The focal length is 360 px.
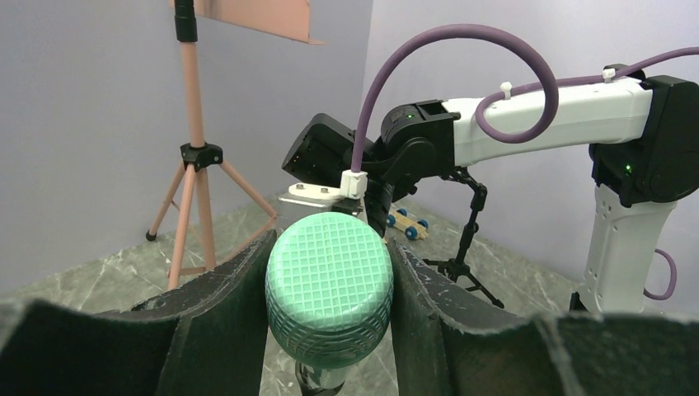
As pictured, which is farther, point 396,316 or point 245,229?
point 245,229

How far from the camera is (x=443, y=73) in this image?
86.9cm

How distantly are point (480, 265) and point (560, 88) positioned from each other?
0.517 m

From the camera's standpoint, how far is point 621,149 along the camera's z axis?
356 millimetres

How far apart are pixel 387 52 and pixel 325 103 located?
21.7 centimetres

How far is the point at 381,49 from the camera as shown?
0.970 metres

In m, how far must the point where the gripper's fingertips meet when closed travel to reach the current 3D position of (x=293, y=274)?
0.051

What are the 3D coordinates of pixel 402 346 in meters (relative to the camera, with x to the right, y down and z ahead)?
(0.016, 0.044, 0.107)

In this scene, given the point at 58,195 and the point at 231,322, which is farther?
the point at 58,195

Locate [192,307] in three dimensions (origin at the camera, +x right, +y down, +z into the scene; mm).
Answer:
(-32, 22, 73)

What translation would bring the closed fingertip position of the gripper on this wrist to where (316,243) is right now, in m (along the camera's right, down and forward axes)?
(-0.003, -0.005, -0.044)

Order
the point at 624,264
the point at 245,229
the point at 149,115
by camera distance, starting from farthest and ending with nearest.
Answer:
the point at 245,229
the point at 149,115
the point at 624,264

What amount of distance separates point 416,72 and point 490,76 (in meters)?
0.194

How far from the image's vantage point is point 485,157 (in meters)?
0.339

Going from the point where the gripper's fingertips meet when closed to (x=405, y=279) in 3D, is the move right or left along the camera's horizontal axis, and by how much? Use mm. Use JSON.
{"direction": "right", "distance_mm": 22}

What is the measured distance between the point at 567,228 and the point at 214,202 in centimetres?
80.0

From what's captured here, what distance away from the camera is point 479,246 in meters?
0.845

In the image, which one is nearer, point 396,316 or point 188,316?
point 188,316

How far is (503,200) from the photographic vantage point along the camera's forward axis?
0.860 metres

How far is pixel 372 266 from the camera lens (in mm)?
101

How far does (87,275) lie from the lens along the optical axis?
0.635 metres

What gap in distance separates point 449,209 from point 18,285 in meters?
0.921

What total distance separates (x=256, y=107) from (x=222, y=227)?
0.929 ft

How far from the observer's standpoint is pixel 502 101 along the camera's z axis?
1.096ft

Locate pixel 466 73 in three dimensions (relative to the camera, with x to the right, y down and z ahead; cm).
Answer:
(27.7, -29.6, 83.0)

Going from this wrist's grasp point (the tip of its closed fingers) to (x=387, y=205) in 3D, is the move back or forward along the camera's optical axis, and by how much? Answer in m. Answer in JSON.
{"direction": "forward", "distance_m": 0.208}

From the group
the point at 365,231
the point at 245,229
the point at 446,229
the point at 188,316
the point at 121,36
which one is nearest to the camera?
the point at 188,316
